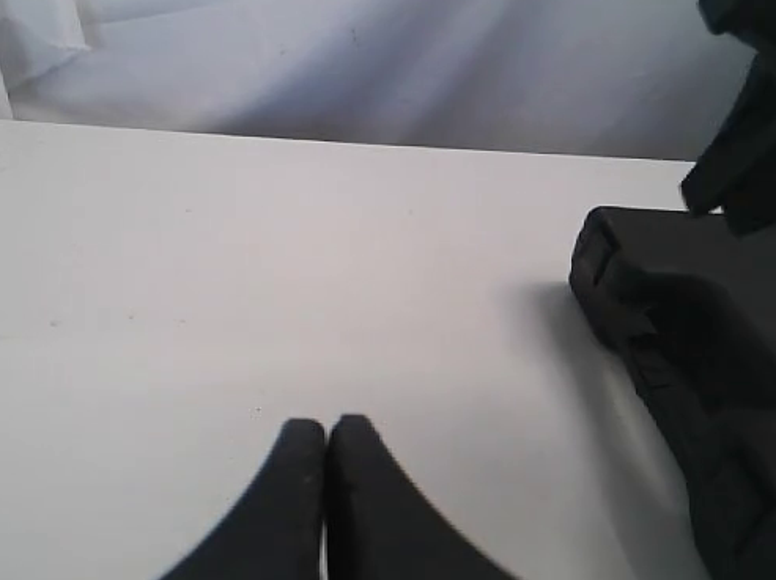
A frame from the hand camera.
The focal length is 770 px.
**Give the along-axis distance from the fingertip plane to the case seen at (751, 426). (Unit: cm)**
17.2 cm.

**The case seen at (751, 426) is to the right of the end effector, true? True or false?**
True.

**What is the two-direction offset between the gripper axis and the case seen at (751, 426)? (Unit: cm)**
Right 16.9 cm, then down 8.5 cm.

